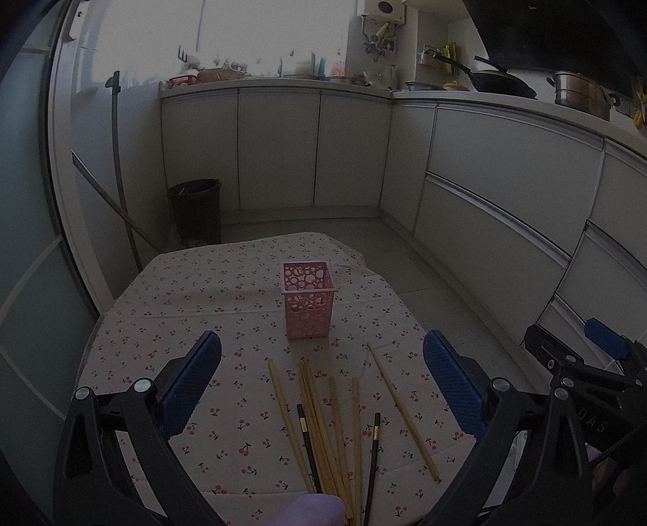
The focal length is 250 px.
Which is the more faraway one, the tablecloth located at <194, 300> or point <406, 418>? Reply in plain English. The tablecloth located at <194, 300> lies farther out.
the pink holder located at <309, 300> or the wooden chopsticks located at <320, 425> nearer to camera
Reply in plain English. The wooden chopsticks is the nearer one.
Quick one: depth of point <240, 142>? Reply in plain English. Looks like 1065 millimetres.
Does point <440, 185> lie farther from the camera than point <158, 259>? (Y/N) Y
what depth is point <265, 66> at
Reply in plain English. The depth is 1280 millimetres.
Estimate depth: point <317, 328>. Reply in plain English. It's roughly 378 millimetres from the lens.
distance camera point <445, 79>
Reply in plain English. It's roughly 1223 millimetres from the lens.
